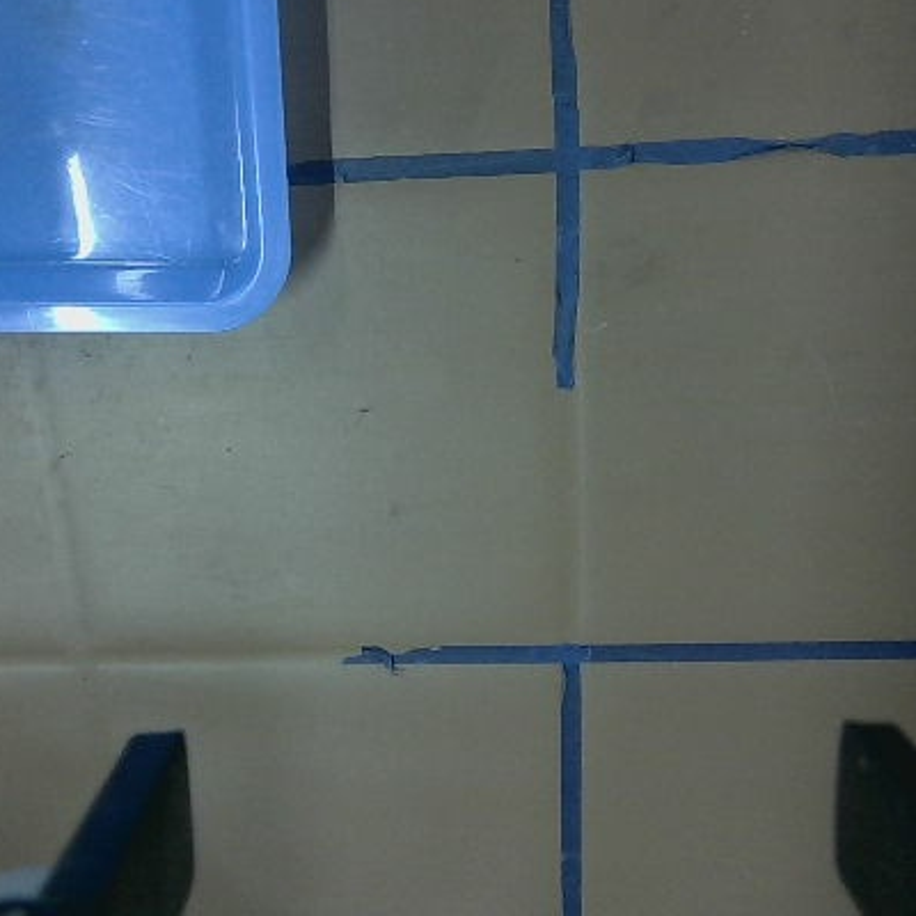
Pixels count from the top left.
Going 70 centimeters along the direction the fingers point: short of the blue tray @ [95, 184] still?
No.
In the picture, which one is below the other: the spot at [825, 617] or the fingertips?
The fingertips.
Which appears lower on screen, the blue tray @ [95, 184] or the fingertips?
The fingertips.
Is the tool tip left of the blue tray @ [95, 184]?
No.
